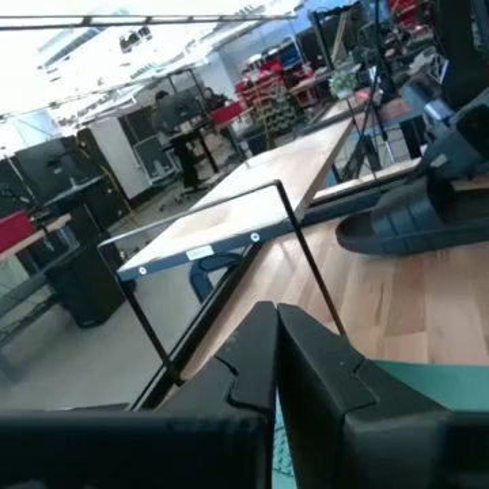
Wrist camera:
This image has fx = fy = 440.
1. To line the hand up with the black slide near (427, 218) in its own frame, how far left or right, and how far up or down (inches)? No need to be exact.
Right 8 in / down 3 in.
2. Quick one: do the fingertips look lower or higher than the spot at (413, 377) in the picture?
Higher.
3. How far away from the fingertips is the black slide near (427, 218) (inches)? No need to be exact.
Approximately 18 in.
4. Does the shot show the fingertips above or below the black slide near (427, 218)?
Below.
